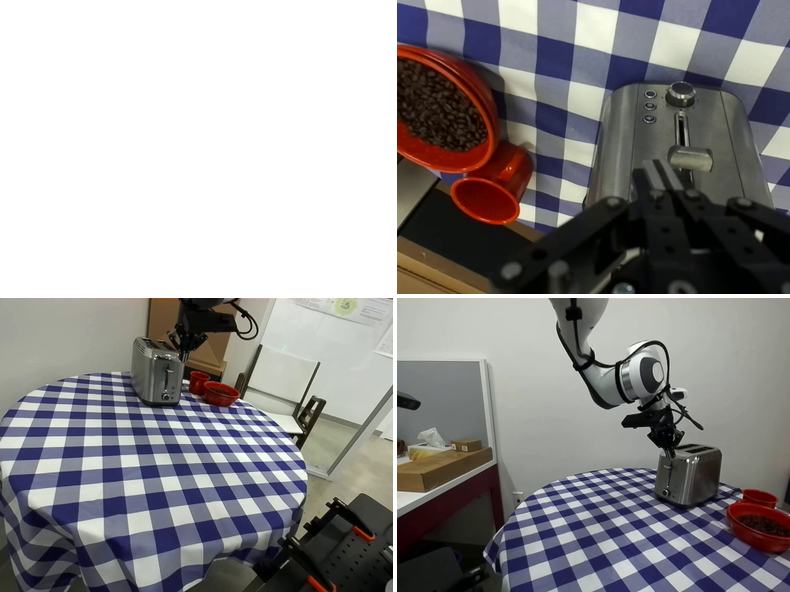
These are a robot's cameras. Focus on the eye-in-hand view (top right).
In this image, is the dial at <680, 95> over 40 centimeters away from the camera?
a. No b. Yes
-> a.
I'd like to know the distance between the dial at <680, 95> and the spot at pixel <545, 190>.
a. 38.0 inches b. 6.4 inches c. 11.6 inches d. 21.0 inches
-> c.
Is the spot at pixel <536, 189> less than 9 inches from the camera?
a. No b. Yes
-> a.
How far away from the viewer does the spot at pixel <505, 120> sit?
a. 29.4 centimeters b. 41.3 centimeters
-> b.
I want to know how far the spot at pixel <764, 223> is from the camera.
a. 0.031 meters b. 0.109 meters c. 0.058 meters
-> b.
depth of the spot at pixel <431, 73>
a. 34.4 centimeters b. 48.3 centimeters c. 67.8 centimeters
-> a.
